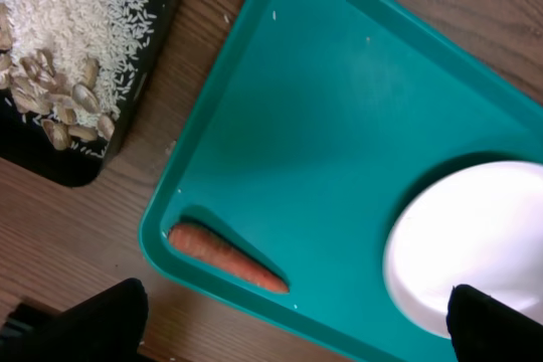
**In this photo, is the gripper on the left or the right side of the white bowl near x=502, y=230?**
left

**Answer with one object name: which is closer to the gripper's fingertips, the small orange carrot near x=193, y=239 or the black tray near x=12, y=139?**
the small orange carrot

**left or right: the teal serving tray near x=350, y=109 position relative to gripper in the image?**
right

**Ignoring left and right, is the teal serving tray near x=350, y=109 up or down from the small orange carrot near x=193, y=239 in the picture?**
up

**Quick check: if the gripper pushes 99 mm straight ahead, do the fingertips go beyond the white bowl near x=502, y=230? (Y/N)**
N

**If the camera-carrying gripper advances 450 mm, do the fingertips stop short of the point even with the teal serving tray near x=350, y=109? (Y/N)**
N

